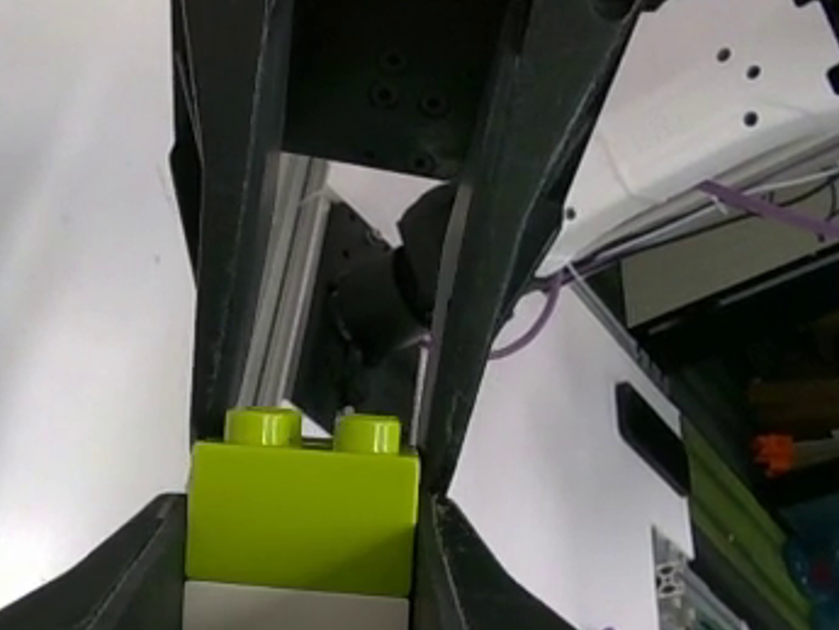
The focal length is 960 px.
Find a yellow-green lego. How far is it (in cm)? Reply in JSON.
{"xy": [285, 514], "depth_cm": 13.4}
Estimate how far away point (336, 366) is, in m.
0.630
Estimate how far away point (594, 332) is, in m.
1.030
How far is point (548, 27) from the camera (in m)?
0.138
